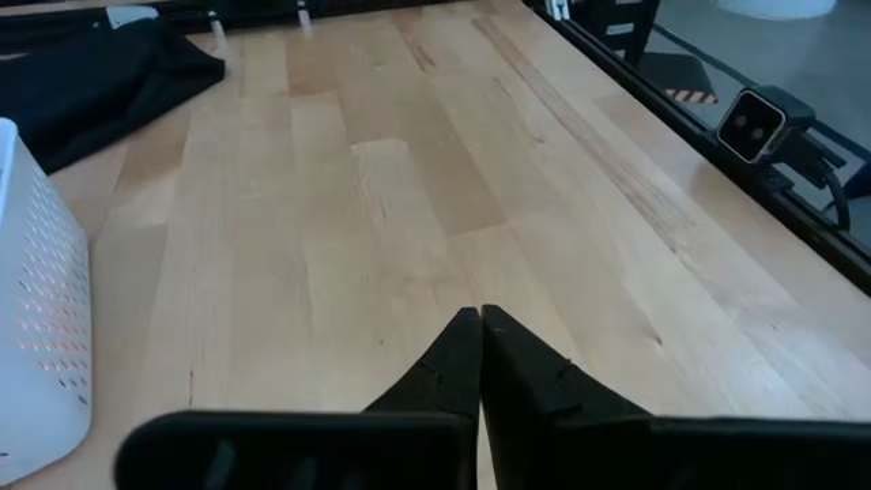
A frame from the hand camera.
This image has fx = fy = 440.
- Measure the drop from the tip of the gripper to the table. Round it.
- Around 0.12 m.
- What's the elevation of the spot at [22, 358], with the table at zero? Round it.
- Around 0.06 m.
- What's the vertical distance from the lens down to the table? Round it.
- Around 0.22 m.
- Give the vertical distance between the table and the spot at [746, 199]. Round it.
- Around 0.00 m.
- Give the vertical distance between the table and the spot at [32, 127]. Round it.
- Around 0.03 m.
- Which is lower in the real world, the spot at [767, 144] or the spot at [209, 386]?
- The spot at [209, 386].
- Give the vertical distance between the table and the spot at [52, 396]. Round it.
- Around 0.04 m.
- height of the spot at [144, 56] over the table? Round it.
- Around 0.04 m.
